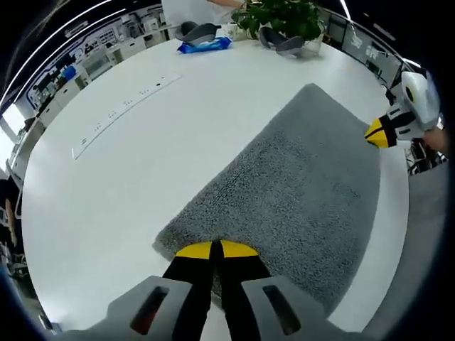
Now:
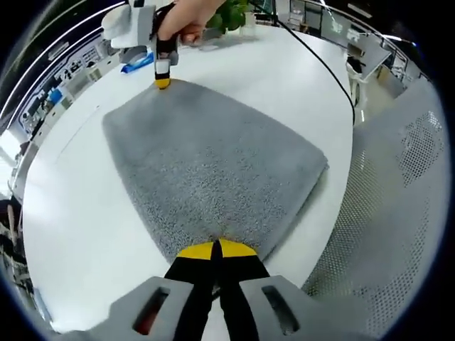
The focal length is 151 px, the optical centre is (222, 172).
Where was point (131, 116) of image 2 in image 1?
[281, 128]
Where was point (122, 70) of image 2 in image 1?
[179, 49]
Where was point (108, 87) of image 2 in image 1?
[159, 63]
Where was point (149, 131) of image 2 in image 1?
[328, 167]
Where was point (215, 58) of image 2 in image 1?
[310, 73]
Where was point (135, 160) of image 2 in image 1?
[331, 208]
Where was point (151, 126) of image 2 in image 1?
[326, 160]
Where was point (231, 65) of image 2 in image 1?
[333, 90]
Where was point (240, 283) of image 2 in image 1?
on the gripper
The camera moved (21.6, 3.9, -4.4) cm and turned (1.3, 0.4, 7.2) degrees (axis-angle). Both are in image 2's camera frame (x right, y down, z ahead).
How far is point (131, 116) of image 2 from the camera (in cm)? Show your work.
Match in image 1: (281, 128)
Lens distortion: too large to triangulate
Depth by eye ≈ 21.0 cm
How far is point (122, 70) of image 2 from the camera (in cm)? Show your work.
Match in image 1: (179, 49)
Lens distortion: too large to triangulate
Depth by eye ≈ 41.0 cm
